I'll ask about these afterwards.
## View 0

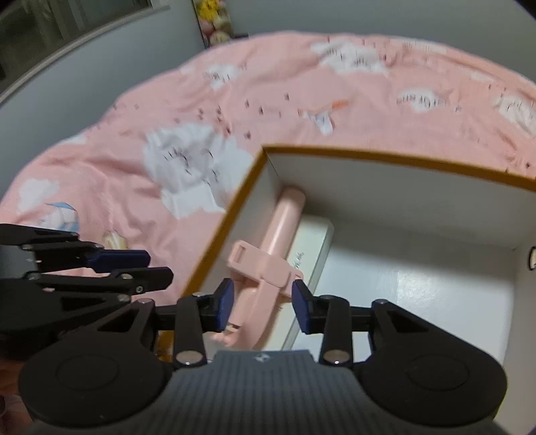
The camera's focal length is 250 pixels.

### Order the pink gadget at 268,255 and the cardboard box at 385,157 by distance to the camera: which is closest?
The cardboard box

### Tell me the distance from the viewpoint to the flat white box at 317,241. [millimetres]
Approximately 262 mm

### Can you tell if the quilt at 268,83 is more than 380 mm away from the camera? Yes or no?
Yes

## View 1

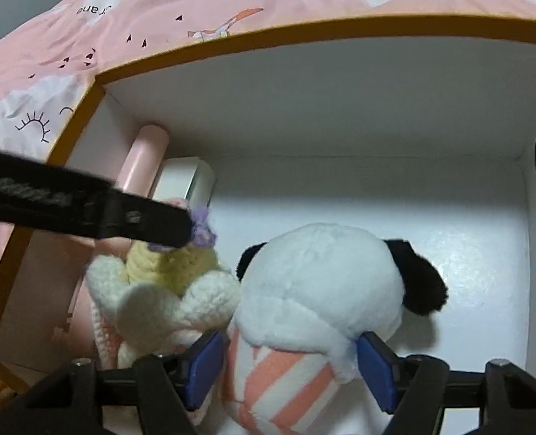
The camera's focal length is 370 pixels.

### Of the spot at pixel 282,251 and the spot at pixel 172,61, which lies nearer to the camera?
The spot at pixel 282,251

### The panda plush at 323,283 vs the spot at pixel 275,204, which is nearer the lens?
The panda plush at 323,283

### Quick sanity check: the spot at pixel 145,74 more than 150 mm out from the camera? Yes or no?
Yes

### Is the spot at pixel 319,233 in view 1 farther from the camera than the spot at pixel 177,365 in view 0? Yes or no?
Yes

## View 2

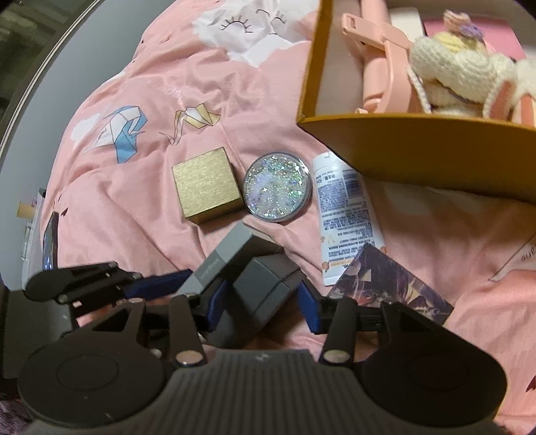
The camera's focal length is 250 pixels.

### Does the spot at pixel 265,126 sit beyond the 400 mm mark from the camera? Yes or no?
No

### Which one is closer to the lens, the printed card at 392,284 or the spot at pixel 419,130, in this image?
The spot at pixel 419,130

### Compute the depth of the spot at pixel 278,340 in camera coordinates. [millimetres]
Approximately 198 mm

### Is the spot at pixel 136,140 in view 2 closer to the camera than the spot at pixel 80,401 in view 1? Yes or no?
No

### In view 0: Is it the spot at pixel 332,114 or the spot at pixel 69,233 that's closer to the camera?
The spot at pixel 69,233

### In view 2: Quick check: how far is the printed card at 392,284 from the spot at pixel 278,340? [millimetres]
Approximately 103 mm

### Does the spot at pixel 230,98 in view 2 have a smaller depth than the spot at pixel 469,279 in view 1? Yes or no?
No

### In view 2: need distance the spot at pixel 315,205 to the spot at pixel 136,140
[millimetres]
Approximately 257 mm

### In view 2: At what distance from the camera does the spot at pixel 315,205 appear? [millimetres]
Approximately 231 mm

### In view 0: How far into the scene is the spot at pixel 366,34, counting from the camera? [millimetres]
Approximately 1327 mm

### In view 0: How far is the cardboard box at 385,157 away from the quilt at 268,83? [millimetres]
Approximately 465 mm

